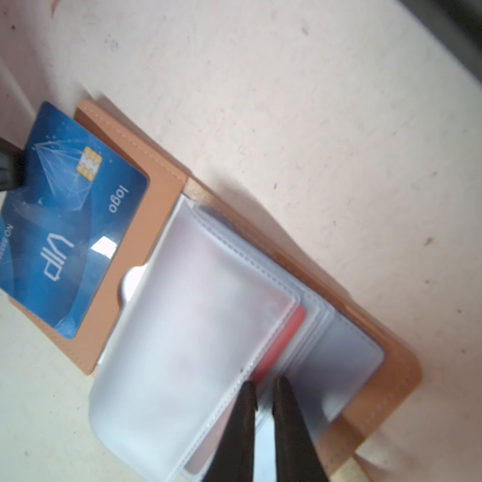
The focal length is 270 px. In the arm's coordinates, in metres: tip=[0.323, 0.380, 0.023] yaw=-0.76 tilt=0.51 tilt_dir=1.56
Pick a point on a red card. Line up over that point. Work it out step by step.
Red card: at (282, 346)
Spot straight below the gripper: (265, 387)
Gap right in the picture ≈ 0.007 m
Gap up in the picture ≈ 0.016 m
Picture right, in the arm's axes = (cos(yaw), sin(yaw)) = (cos(-0.76), sin(-0.76)) = (0.725, -0.689)
Picture up, in the arm's axes = (-sin(yaw), cos(yaw)) = (0.689, 0.725)
Move = gap right × picture right + gap up × picture up = 0.007 × (0.725, -0.689) + 0.016 × (0.689, 0.725) = (0.016, 0.007) m
Goal = tip + move = (0.323, 0.380) + (0.016, 0.007) = (0.339, 0.387) m
Length of the move = √(0.016² + 0.007²) = 0.017 m
Lined up already (within 0.02 m)? 0.017 < 0.02, so yes
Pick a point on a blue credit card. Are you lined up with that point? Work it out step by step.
Blue credit card: at (60, 220)
Spot straight below the gripper: (265, 387)
Gap right in the picture ≈ -0.091 m
Gap up in the picture ≈ 0.055 m
Picture right, in the arm's axes = (cos(yaw), sin(yaw)) = (cos(-0.76), sin(-0.76)) = (0.725, -0.689)
Picture up, in the arm's axes = (-sin(yaw), cos(yaw)) = (0.689, 0.725)
Move = gap right × picture right + gap up × picture up = -0.091 × (0.725, -0.689) + 0.055 × (0.689, 0.725) = (-0.028, 0.103) m
Goal = tip + move = (0.323, 0.380) + (-0.028, 0.103) = (0.295, 0.483) m
Length of the move = √((-0.028)² + 0.103²) = 0.107 m
Lined up (within 0.02 m)? 0.107 ≥ 0.02, so no
